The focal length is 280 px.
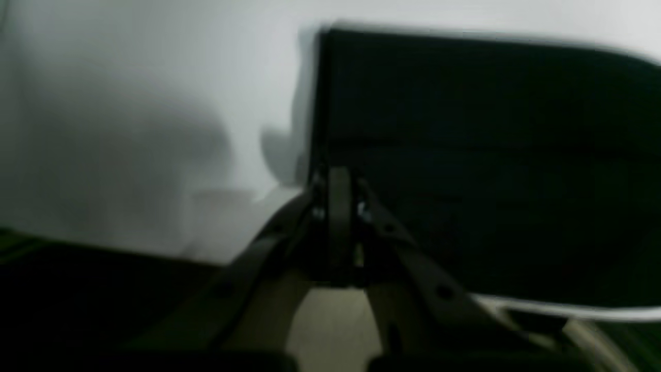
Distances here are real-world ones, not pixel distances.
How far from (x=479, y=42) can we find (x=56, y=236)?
37.0 centimetres

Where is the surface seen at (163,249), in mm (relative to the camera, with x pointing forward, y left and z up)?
(232, 143, -50)

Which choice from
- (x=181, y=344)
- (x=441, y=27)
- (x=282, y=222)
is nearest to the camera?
(x=181, y=344)

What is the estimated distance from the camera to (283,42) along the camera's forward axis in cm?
18.3

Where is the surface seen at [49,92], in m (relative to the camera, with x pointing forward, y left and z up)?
(0.214, 0.223, 0.075)

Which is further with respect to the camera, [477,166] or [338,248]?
[477,166]

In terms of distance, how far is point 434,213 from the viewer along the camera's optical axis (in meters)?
0.177

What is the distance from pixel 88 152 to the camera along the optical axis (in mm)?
220

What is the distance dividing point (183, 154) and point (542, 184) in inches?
9.91

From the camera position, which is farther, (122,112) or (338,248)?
(122,112)

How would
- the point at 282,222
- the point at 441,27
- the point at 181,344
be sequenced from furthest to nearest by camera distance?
the point at 441,27, the point at 282,222, the point at 181,344

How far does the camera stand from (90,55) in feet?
0.667

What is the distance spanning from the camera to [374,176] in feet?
0.592

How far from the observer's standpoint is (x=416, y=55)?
0.176 metres

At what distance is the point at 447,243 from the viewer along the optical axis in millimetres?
179

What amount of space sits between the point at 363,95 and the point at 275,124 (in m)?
0.063

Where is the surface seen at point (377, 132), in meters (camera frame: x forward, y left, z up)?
(0.188, -0.028, 0.038)

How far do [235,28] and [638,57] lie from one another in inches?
9.66

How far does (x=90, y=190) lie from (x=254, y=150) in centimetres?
15.0

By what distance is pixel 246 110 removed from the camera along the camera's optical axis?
0.196 m

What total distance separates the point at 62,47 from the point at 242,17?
144 millimetres

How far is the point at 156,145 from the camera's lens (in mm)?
210

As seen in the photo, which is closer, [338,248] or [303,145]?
[338,248]
